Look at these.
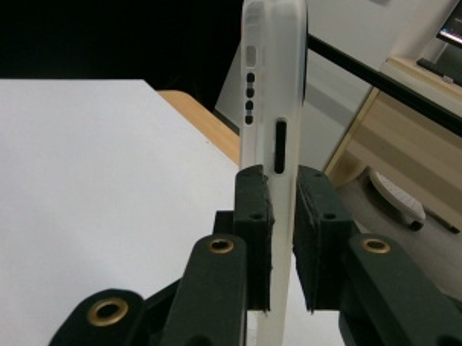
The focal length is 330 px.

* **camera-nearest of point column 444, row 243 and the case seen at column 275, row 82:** the case seen at column 275, row 82
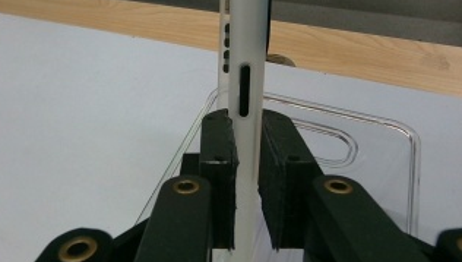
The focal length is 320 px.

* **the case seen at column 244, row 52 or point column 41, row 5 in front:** the case seen at column 244, row 52
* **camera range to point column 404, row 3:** 142 centimeters
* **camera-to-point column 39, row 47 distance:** 33 centimeters
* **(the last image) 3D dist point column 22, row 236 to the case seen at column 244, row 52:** 20 centimeters
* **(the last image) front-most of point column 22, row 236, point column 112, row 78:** point column 22, row 236
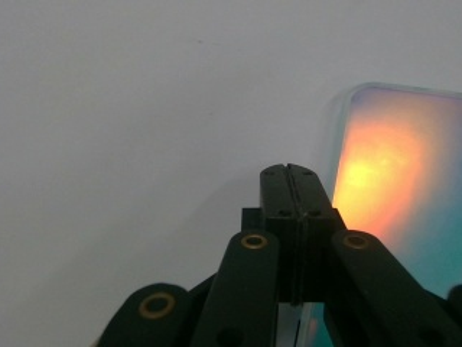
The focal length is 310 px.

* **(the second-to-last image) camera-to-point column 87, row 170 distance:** 23 centimeters
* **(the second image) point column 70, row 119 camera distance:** 26 centimeters
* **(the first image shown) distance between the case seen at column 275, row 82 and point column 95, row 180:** 32 centimeters
